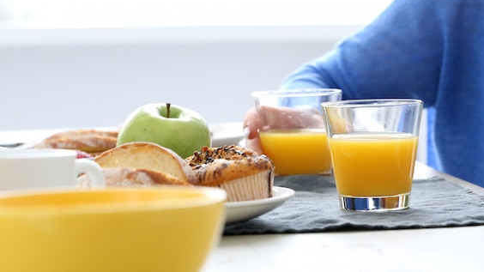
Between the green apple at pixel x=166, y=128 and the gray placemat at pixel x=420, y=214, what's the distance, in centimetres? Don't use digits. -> thirty centimetres
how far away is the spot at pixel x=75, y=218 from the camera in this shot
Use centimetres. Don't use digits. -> sixty-six centimetres
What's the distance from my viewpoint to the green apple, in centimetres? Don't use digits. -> one hundred twenty centimetres
